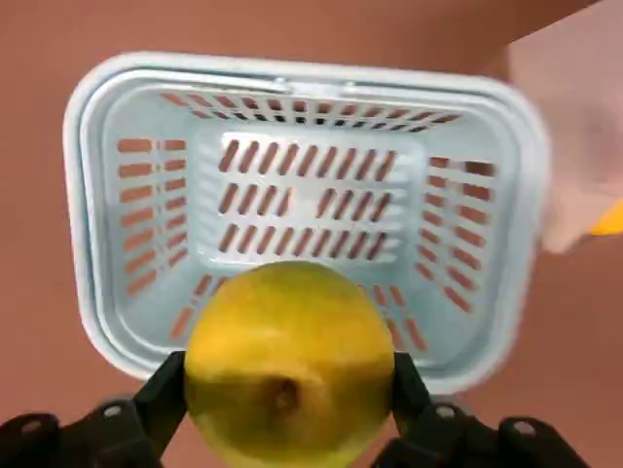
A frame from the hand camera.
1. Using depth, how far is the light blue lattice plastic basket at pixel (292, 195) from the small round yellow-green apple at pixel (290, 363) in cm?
32.7 cm
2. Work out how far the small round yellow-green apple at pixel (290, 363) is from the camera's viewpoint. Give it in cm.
11.9 cm
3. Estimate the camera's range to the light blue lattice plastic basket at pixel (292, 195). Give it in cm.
43.3 cm
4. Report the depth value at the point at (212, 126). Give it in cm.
40.4 cm
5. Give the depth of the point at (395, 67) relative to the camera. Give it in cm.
40.2 cm
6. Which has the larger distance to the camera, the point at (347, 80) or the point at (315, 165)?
the point at (315, 165)
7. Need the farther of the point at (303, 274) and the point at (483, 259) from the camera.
the point at (483, 259)
